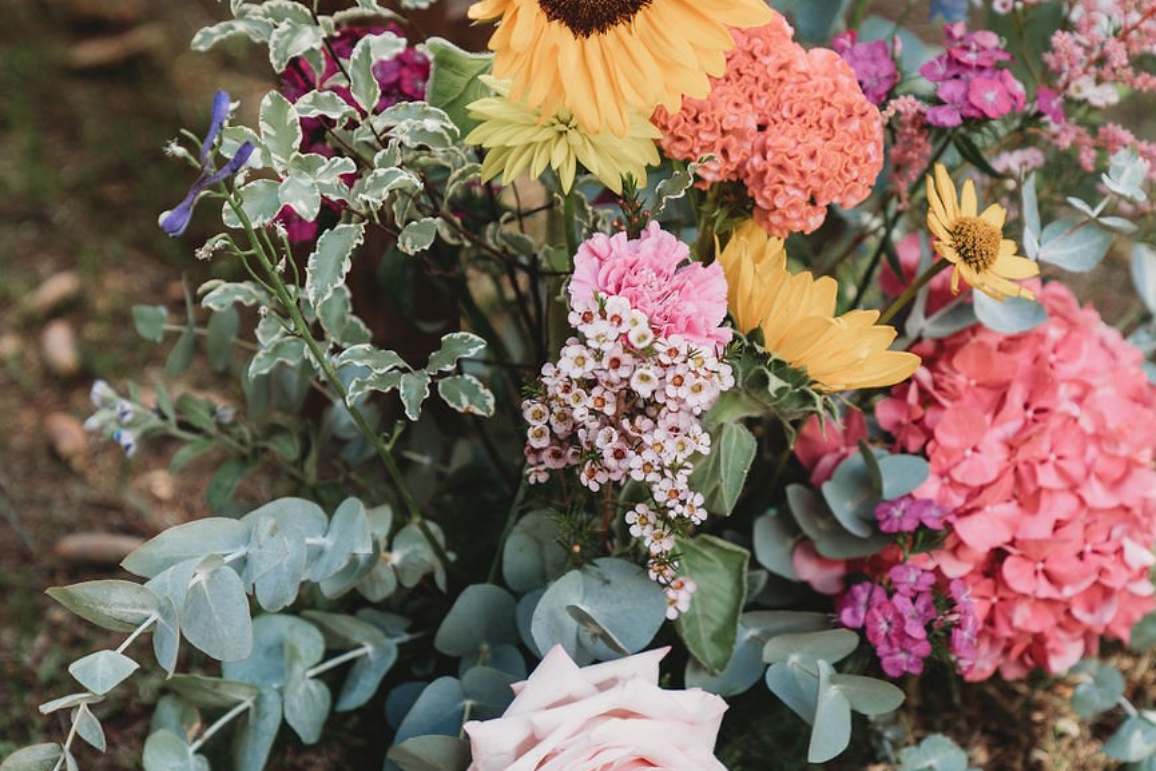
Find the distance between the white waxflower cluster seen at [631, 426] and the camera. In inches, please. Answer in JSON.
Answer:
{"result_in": 39.3}
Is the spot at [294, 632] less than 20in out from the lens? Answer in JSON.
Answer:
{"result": false}
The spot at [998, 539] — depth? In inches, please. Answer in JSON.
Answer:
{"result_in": 43.8}
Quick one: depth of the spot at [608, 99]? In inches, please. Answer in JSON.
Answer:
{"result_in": 38.0}
